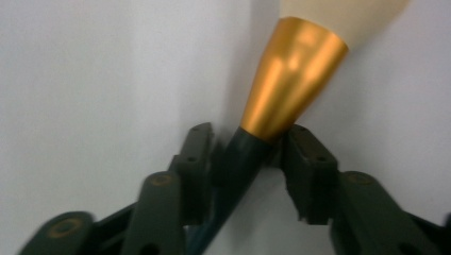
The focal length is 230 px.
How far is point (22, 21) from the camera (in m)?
0.100
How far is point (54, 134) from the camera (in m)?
0.106
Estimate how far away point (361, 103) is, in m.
0.109
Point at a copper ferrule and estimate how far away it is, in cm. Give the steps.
Position in the image: (305, 50)
Edges: (262, 138), (318, 26)
Apparent span = √((318 - 262)² + (138 - 26)²) = 125 px
Actual span ≈ 4.7 cm
Distance from the camera = focal length × actual span / apparent span = 230 × 4.7 / 125 = 8.6 cm
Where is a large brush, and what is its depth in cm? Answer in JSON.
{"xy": [324, 27], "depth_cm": 8.6}
